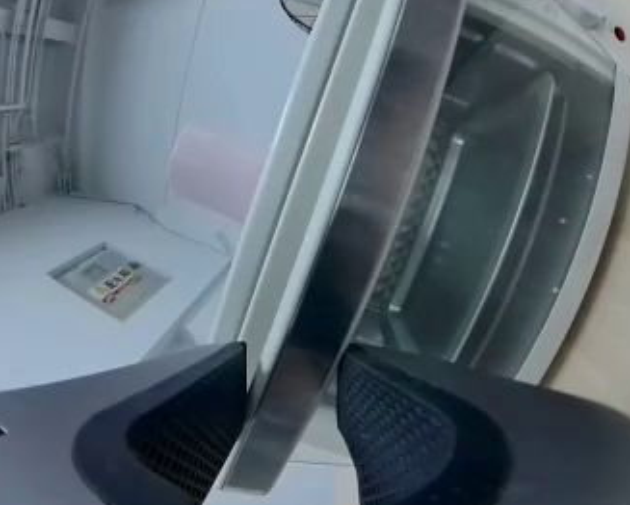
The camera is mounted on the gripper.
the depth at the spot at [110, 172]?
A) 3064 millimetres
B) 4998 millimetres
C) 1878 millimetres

C) 1878 millimetres

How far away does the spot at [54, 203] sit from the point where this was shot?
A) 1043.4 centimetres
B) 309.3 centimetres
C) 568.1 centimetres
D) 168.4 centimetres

D) 168.4 centimetres

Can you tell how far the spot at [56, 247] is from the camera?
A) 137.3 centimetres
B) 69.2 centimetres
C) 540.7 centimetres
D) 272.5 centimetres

A) 137.3 centimetres

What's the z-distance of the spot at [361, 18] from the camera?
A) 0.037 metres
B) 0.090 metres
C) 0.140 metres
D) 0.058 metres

C) 0.140 metres

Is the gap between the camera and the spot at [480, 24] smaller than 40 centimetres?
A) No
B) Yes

B) Yes

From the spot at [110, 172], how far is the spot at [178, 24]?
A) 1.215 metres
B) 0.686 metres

A) 1.215 metres

